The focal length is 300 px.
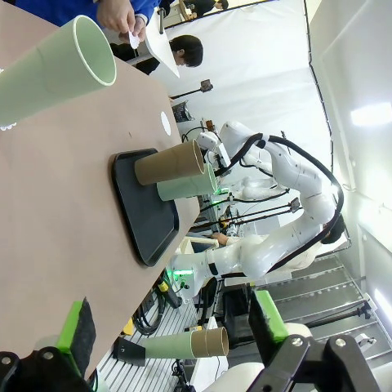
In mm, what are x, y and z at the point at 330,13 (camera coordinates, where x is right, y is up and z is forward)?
(1581, 2064, 2694)

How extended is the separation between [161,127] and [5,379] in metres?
1.01

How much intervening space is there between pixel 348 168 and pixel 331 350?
4261 millimetres

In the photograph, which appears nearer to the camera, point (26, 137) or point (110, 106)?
point (26, 137)

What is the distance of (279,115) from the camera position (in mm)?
3246

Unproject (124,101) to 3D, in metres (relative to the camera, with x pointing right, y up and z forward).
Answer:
(-0.187, 0.251, 0.744)

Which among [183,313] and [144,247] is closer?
[144,247]

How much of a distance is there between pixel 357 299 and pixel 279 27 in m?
3.73

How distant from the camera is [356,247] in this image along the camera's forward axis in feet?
13.48

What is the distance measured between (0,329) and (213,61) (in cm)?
313.0

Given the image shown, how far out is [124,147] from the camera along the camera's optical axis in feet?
2.24

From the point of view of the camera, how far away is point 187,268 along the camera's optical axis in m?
1.16

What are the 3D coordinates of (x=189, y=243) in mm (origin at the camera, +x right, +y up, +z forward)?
(-37, -296, 1857)

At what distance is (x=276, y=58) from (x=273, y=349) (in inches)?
130.49

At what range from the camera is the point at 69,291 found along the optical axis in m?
0.38

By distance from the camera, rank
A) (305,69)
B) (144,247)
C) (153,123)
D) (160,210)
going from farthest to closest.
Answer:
(305,69)
(153,123)
(160,210)
(144,247)

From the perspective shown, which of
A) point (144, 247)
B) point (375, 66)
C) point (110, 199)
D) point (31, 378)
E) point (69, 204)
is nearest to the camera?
point (31, 378)

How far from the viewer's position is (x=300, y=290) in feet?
14.91

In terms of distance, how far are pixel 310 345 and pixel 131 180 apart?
2.020ft

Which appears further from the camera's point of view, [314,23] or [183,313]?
[314,23]

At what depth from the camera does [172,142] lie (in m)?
1.13

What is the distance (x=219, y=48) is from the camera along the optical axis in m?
2.83

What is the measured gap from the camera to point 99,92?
0.61m
